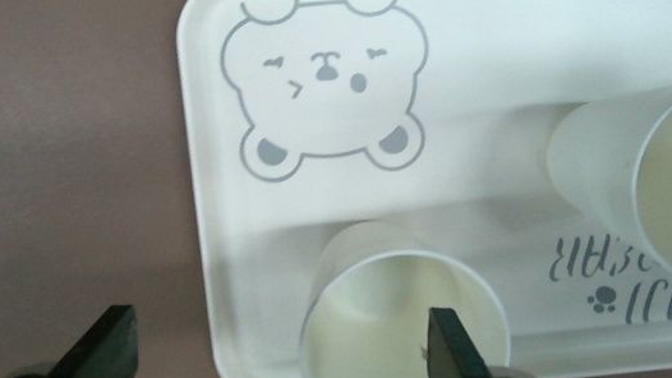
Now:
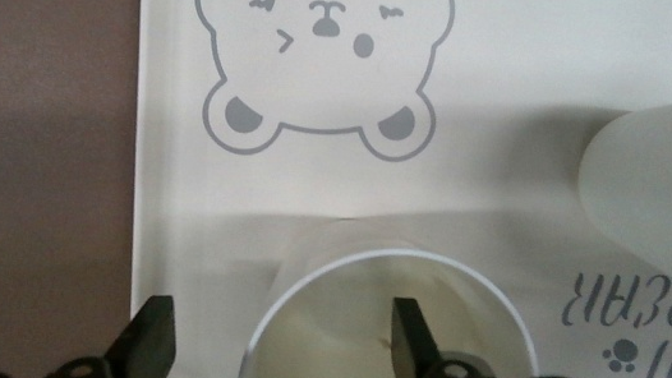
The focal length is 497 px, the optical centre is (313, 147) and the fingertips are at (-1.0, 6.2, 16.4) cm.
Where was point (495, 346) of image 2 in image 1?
[488, 323]
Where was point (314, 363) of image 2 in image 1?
[354, 336]
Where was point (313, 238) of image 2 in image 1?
[340, 241]
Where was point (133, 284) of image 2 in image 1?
[207, 290]
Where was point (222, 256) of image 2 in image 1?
[271, 261]
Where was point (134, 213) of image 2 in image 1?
[200, 237]
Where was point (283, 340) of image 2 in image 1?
[327, 322]
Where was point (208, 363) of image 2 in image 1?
[272, 345]
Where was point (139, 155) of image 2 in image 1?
[198, 193]
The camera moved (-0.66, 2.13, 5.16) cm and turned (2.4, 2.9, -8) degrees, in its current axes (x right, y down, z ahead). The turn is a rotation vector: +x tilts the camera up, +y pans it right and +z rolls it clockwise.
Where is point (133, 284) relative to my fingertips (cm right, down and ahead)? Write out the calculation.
Same point in image 1: (207, 290)
Lens distortion: small
With the camera's turn undone = (207, 290) rotated by (-2.4, -2.9, 8) degrees = (158, 296)
Disparity in x = 158 − 133 = 25 px
Pixels from centre = 158 − 313 = -155 px
Depth = (focal length × move right − pixels from centre × move ahead) / disparity = (497 × (-0.66) − (-155) × 5.16) / 25 = (-328.02 − (-799.8)) / 25 = 471.78 / 25 = 18.9 cm
Right of the camera = (x − centre x) × depth / focal length = (133 − 313) × 18.9 / 497 = -6.8 cm
Down from the camera = (y − centre y) × depth / focal length = (284 − 147) × 18.9 / 497 = 5.2 cm
From the fingertips = (right, down, depth) − fingertips = (-6.8, 5.2, 18.9) − (-1.0, 6.2, 16.4) = (-5.8, -1.0, 2.5) cm
If I closed now, would that point be between the fingertips? no
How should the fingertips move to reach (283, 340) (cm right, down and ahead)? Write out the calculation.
Same point in image 1: (327, 322)
Lens distortion: small
With the camera's turn undone = (327, 322) rotated by (-2.4, -2.9, 8) degrees = (276, 344)
Disparity in x = 276 − 283 = -7 px, too small to triangulate
Estimated depth ≈ 17.4 cm
Right of the camera = (x − centre x) × depth / focal length = (283 − 313) × 17.4 / 497 = -1.1 cm
Down from the camera = (y − centre y) × depth / focal length = (340 − 147) × 17.4 / 497 = 6.8 cm
From the fingertips = (right, down, depth) − fingertips = (-1.1, 6.8, 17.4) − (-1.0, 6.2, 16.4) = (-0.1, 0.6, 1.0) cm
If I closed now, would that point be between the fingertips? maybe
